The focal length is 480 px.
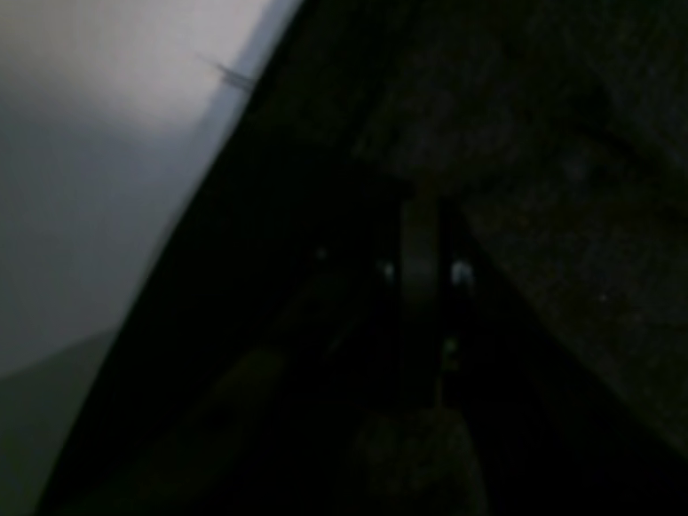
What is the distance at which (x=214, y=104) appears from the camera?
0.110 meters

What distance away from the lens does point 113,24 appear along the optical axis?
0.348 feet

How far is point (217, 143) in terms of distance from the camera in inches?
4.35

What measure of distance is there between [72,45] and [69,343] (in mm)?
61

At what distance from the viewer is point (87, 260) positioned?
0.108 meters

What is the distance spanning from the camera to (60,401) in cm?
10.9

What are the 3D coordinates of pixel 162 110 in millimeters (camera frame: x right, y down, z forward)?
(-37, -31, 109)

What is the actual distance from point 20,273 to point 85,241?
0.014 meters

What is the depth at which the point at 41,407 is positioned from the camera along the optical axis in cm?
10.9

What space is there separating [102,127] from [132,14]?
2.4cm

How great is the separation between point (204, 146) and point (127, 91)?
18 millimetres

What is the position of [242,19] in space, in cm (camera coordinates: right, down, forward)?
(-2.1, -5.2, 11.0)

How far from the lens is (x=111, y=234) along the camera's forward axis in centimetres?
10.9

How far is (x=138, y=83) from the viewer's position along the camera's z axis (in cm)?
10.8

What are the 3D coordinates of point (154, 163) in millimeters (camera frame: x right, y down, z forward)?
(-39, -20, 109)

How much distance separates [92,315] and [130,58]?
54 millimetres

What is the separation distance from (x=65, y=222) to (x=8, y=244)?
1.1 centimetres

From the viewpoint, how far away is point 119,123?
108mm
